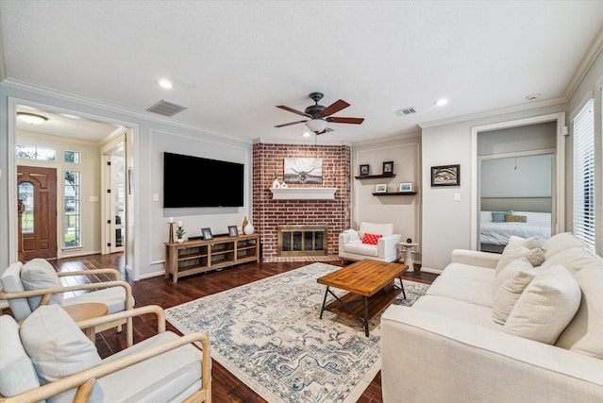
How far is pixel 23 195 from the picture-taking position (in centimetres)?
493

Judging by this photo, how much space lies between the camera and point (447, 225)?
4.06m

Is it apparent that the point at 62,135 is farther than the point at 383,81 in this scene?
Yes

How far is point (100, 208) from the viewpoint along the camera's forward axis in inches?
229

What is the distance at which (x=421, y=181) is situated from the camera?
4610mm

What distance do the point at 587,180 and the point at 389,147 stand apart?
292 centimetres

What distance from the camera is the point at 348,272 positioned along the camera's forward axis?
109 inches

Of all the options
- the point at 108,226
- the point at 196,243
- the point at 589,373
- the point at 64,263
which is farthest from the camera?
the point at 108,226

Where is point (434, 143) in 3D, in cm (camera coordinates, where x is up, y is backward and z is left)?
(93, -418, -215)

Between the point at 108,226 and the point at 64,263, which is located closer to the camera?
the point at 64,263

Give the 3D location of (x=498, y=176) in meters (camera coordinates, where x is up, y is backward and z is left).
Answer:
(0.59, -6.17, -4.72)

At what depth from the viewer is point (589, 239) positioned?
244 centimetres

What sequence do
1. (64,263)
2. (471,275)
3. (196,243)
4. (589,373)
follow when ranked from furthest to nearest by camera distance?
(64,263)
(196,243)
(471,275)
(589,373)

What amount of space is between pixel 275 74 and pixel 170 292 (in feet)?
9.63

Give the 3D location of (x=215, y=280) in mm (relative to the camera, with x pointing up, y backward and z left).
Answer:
(-1167, -3801, 1264)

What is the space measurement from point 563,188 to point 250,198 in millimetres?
4849

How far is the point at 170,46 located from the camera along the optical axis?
215cm

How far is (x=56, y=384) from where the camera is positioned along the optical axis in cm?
89

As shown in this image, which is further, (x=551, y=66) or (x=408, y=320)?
(x=551, y=66)

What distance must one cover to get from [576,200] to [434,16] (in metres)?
2.72

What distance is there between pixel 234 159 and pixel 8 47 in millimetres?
3186

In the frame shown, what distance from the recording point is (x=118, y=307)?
202cm

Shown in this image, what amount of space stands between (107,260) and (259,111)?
441 centimetres
